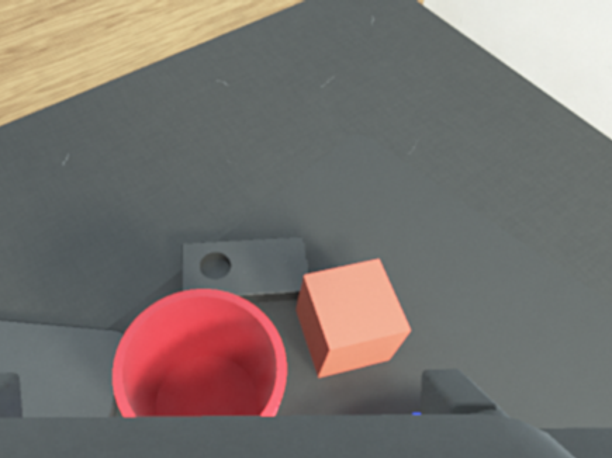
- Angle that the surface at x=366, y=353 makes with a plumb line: 0 degrees
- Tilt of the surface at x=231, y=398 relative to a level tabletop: 0 degrees
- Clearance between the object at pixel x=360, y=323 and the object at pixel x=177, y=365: 3 cm
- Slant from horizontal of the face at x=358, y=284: 0 degrees
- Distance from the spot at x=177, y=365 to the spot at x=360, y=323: 11 cm
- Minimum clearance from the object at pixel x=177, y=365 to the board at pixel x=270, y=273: 3 cm
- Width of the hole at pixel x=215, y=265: 2 cm
